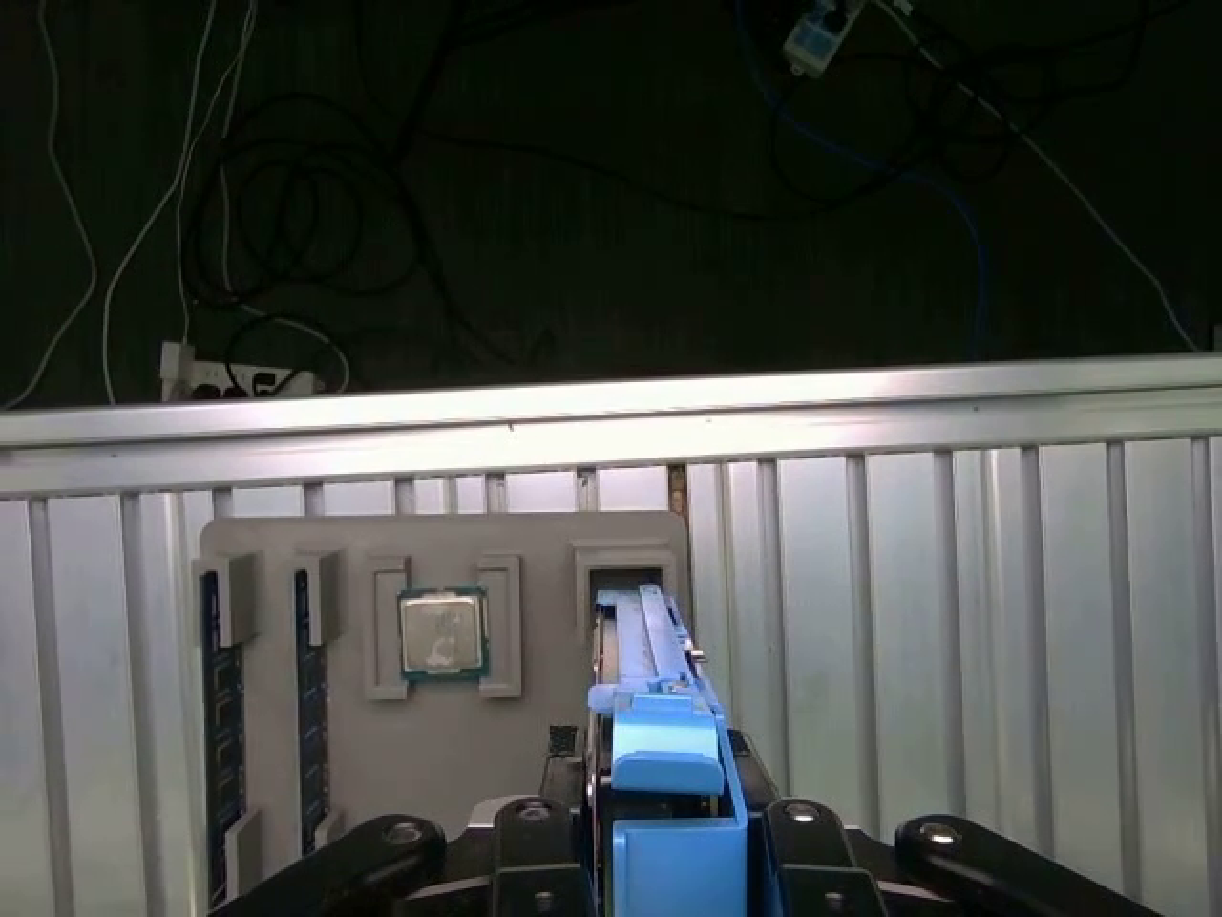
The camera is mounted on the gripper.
camera-to-processor chip at pixel <443, 631> distance (cm): 31.1
estimated width of the processor chip at pixel <443, 631> (cm): 3.4
